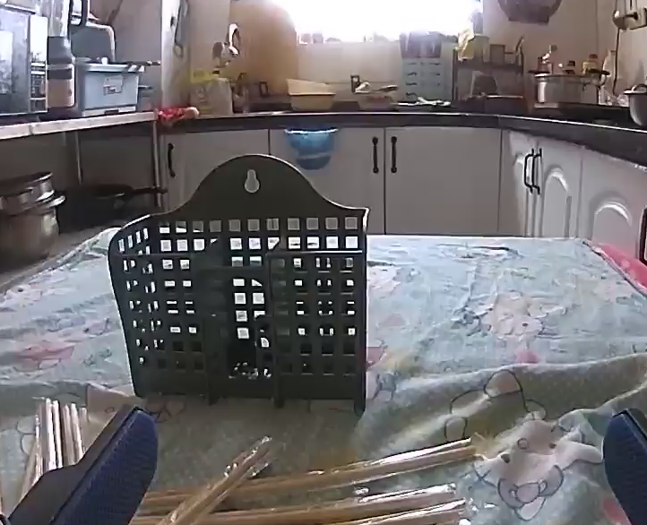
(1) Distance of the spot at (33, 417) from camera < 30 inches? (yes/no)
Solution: Yes.
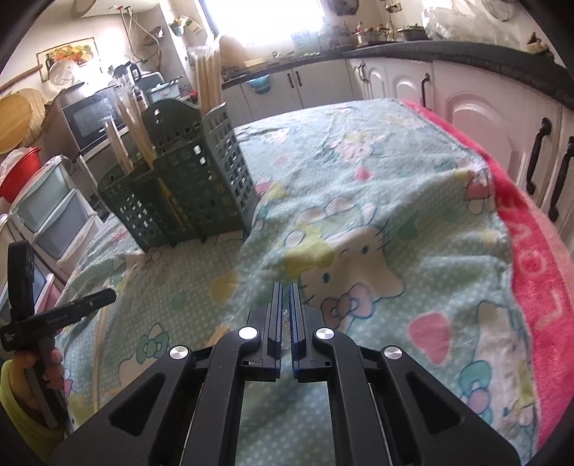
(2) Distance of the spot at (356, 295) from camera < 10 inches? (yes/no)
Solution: Yes.
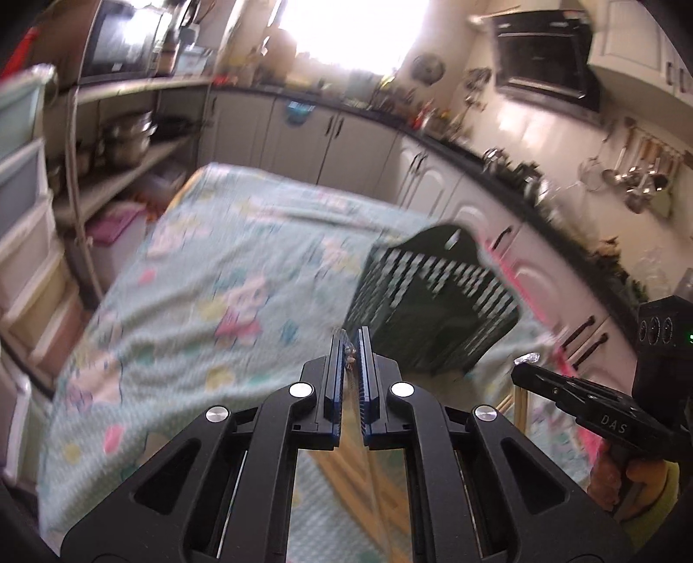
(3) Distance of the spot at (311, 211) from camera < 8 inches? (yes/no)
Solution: No.
